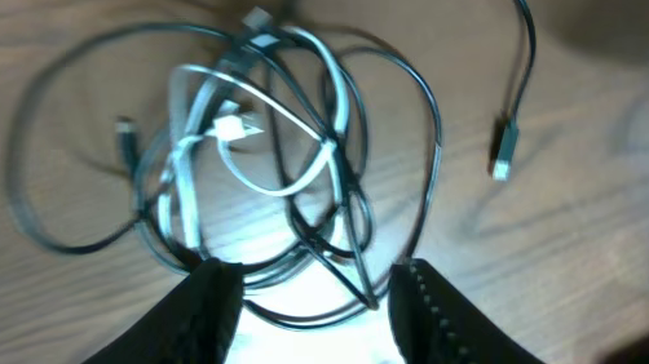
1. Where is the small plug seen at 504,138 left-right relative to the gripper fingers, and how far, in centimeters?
Around 13.7 cm right.
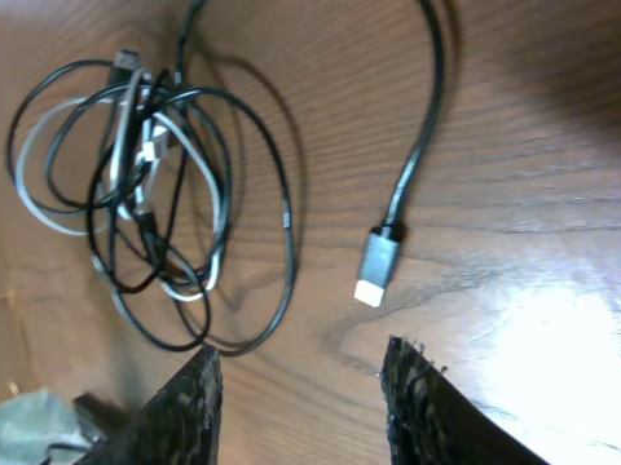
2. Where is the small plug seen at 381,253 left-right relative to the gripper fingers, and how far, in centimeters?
Around 3.9 cm right.
